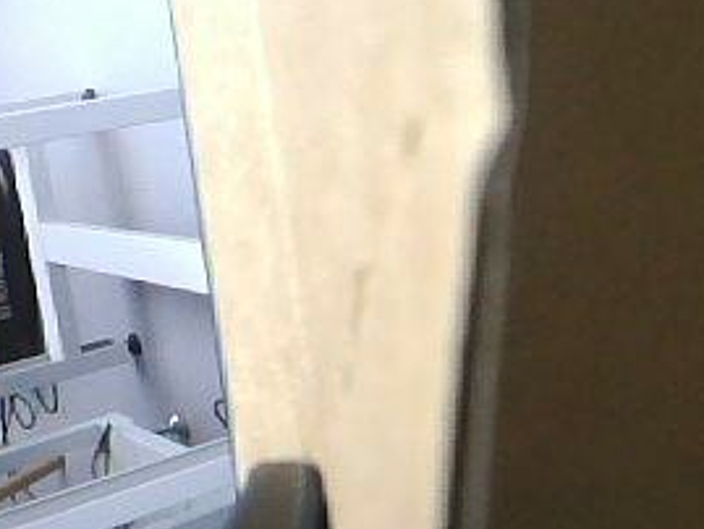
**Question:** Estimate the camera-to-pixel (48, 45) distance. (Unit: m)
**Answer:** 2.72 metres

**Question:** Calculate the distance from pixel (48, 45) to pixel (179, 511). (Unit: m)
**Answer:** 1.28 metres

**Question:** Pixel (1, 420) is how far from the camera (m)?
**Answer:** 3.20 metres

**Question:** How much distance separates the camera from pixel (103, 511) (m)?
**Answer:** 1.75 metres

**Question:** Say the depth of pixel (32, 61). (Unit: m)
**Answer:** 2.82 metres

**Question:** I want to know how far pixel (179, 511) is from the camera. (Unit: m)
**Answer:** 1.81 metres

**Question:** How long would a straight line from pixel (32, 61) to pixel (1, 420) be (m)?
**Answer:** 0.93 metres

